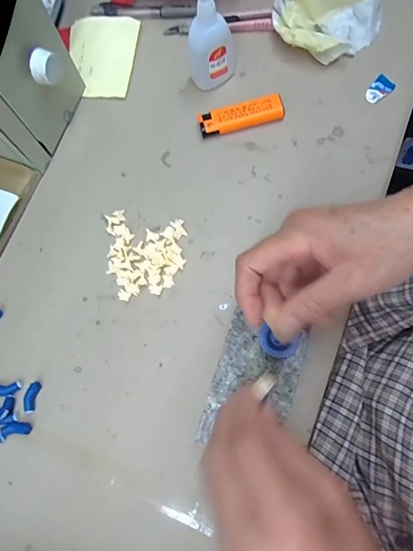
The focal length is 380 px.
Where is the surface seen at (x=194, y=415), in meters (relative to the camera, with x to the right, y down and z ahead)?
(-0.010, 0.111, 0.304)

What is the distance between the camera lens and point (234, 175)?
0.358m

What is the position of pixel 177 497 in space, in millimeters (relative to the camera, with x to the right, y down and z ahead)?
(-22, 166, 284)

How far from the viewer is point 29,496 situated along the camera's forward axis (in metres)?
0.296

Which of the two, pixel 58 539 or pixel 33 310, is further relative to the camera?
pixel 33 310

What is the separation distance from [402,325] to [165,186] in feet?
0.826

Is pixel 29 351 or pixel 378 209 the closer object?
pixel 378 209

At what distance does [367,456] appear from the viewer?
0.341 metres

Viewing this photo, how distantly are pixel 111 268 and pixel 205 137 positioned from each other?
155 mm

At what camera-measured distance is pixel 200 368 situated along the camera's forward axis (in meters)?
0.313

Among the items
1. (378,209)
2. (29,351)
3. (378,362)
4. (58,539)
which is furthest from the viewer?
(378,362)

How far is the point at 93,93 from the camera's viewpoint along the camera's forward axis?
394 millimetres

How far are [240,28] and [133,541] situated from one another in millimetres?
474

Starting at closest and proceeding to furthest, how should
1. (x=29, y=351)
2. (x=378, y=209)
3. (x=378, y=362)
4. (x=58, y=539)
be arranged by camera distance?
(x=378, y=209) → (x=58, y=539) → (x=29, y=351) → (x=378, y=362)

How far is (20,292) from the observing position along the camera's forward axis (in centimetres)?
34.3

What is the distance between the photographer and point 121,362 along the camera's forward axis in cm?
32.1

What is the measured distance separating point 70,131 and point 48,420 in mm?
272

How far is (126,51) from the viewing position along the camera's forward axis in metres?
0.403

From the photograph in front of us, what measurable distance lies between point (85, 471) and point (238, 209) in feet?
0.826

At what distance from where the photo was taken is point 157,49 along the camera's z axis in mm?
403

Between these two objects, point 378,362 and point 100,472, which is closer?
point 100,472

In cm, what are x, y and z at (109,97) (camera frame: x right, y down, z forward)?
(-9.9, -18.2, 38.9)

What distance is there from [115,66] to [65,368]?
0.310 metres
